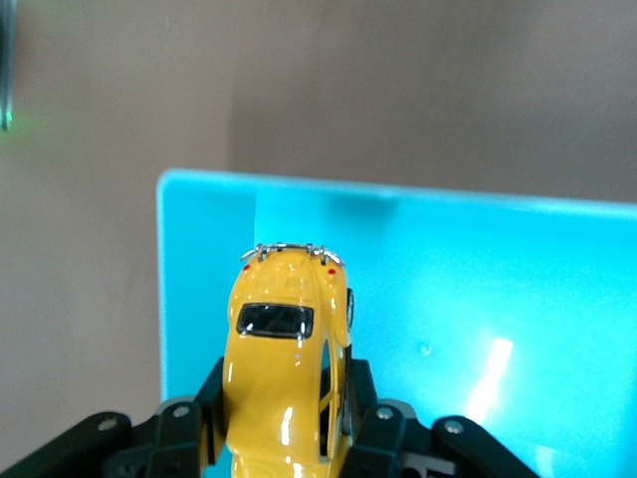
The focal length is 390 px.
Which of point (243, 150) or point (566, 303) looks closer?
point (566, 303)

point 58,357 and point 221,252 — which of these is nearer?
point 221,252

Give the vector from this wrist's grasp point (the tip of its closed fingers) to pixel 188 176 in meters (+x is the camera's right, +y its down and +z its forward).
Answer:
(-0.066, -0.097, 0.058)

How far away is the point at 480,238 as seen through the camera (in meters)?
0.265

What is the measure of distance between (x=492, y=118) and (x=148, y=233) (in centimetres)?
31.4

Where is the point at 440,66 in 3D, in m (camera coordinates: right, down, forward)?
(0.081, -0.118, 0.260)

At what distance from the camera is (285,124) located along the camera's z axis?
30.6cm

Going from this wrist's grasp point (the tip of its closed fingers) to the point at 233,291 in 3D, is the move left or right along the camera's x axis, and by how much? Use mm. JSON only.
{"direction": "left", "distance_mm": 21}

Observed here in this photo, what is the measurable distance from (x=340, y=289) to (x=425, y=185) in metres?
0.161

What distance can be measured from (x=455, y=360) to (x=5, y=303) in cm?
52.0

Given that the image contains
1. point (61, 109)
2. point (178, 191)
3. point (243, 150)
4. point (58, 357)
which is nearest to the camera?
point (178, 191)

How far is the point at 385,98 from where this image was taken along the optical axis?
0.276 metres

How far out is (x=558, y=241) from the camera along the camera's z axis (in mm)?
248

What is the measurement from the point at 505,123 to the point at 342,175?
0.382ft

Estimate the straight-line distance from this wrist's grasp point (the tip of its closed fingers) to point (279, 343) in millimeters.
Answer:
47

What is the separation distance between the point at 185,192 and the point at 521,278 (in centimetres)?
22.4

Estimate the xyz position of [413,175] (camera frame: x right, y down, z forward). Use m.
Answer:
(0.067, -0.047, 0.277)

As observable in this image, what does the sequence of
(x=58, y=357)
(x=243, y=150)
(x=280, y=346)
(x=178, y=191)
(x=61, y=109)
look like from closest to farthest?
(x=280, y=346) < (x=178, y=191) < (x=243, y=150) < (x=61, y=109) < (x=58, y=357)

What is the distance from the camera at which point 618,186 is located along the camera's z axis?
0.770 feet

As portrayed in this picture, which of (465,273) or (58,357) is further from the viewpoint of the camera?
(58,357)

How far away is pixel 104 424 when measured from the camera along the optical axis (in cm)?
10.7

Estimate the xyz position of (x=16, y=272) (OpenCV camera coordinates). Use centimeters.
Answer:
(-36.2, 3.8, 45.4)

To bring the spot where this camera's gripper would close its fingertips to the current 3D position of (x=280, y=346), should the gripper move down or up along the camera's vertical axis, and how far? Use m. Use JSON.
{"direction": "up", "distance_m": 0.026}

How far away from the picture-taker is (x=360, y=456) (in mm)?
90

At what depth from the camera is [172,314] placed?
9.19 inches

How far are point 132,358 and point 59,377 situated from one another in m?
0.127

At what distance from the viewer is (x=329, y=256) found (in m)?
0.146
